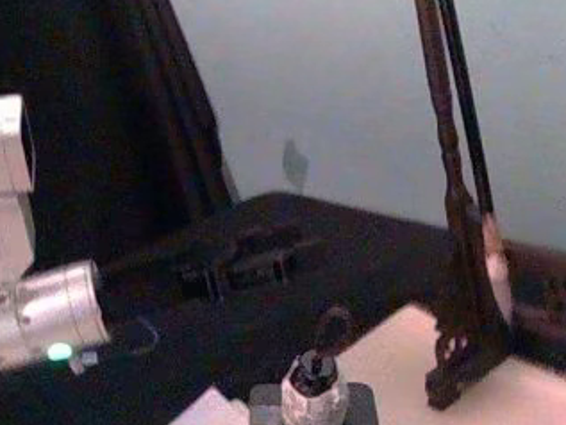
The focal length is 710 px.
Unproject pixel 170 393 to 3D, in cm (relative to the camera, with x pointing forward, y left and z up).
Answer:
(59.3, 9.4, -15.1)

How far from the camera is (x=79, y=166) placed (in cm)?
103.2

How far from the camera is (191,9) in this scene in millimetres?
1009

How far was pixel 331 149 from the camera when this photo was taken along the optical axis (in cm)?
87.5

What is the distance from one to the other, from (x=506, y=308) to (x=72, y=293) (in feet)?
0.907

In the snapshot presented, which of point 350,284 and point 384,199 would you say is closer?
point 350,284

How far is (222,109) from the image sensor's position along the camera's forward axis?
42.01 inches

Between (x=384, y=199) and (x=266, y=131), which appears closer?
(x=384, y=199)

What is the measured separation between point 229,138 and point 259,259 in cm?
66.4

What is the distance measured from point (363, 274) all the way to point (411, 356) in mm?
159

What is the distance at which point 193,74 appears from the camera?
1.076 meters

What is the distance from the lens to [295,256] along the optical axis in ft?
1.478

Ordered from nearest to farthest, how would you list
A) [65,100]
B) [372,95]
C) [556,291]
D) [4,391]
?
1. [556,291]
2. [4,391]
3. [372,95]
4. [65,100]

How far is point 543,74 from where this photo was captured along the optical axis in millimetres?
571

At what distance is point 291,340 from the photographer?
62.4 cm

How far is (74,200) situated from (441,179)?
561mm

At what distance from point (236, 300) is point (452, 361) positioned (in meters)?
0.292

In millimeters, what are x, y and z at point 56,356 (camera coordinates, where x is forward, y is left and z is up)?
(466, 150, -95)

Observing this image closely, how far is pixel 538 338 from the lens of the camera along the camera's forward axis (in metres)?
0.523

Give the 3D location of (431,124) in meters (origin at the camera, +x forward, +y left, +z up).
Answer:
(0.708, -0.149, 0.089)

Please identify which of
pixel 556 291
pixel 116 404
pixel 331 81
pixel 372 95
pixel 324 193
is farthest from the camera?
pixel 324 193

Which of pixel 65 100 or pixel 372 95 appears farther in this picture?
pixel 65 100

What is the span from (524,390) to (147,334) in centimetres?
37.7
